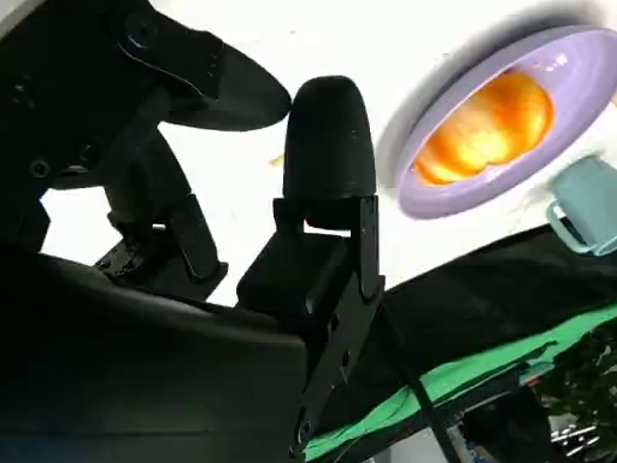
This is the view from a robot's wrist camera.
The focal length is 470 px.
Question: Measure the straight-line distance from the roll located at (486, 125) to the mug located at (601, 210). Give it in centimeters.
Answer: 28.7

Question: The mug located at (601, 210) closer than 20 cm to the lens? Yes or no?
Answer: no

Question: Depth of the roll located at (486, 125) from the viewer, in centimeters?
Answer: 30.4

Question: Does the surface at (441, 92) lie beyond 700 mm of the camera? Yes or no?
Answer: no

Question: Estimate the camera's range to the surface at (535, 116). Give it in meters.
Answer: 0.301

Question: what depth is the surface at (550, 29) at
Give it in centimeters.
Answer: 28.1

